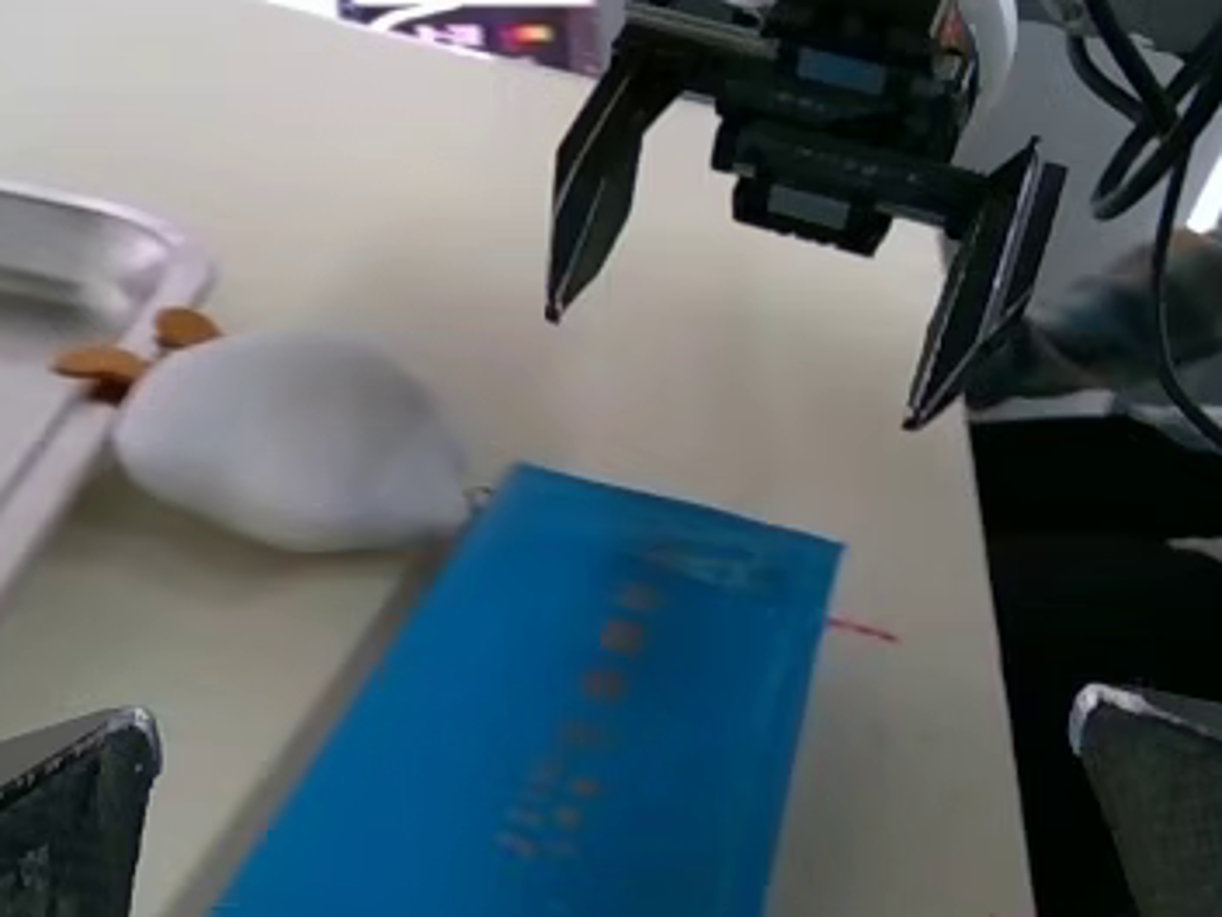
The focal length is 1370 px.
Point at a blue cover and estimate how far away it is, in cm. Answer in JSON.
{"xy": [501, 901], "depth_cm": 22.1}
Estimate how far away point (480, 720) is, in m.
0.258
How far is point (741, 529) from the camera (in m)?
0.324
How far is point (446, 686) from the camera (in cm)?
26.5
